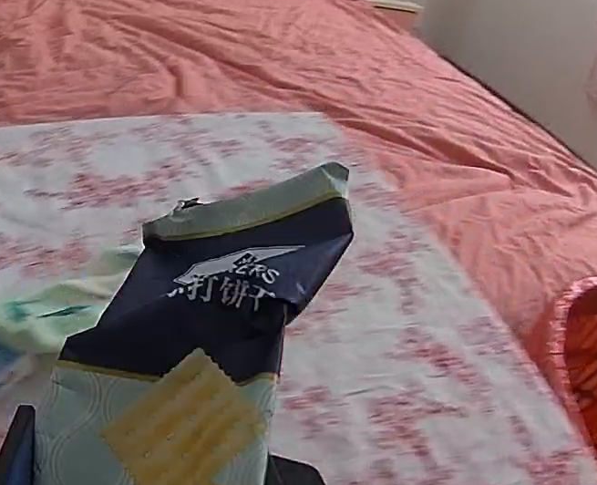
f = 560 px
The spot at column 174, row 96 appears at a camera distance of 108.9 cm.
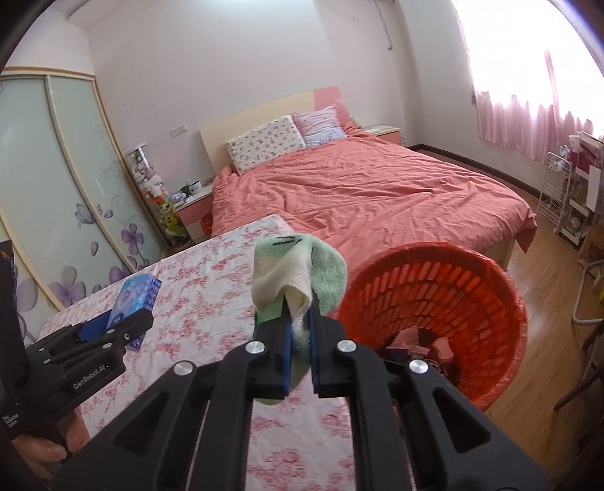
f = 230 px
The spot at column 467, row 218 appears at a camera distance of 70.1 cm.
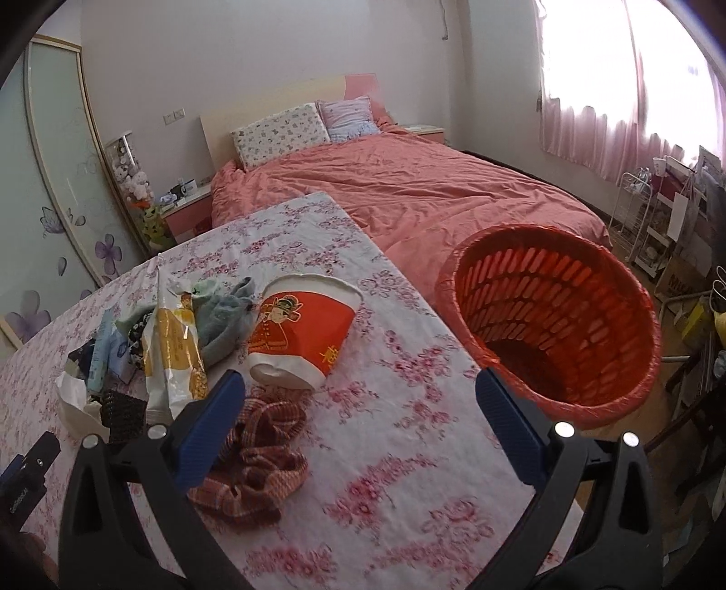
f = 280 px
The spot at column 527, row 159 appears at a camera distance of 210.0 cm.
